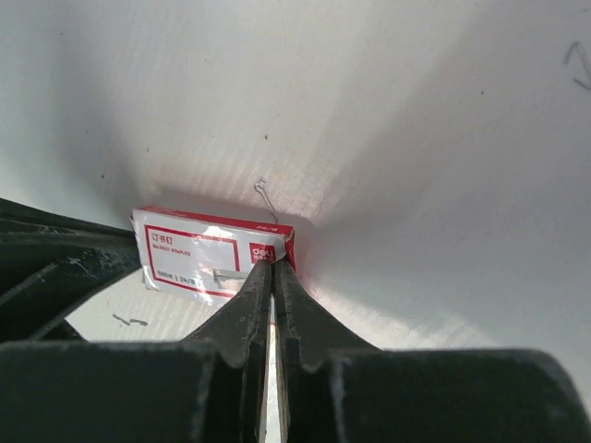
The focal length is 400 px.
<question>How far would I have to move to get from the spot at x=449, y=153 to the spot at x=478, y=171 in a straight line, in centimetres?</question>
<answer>1.0 cm</answer>
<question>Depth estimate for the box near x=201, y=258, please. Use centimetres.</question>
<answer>16.2 cm</answer>
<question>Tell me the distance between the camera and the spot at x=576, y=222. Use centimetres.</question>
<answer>11.1 cm</answer>
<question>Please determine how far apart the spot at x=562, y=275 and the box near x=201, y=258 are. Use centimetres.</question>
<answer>12.4 cm</answer>
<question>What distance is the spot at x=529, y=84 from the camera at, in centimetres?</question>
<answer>10.7 cm</answer>
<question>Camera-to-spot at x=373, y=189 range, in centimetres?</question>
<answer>13.2 cm</answer>
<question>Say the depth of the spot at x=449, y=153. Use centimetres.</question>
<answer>11.9 cm</answer>
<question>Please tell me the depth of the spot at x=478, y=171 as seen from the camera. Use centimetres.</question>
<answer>11.8 cm</answer>
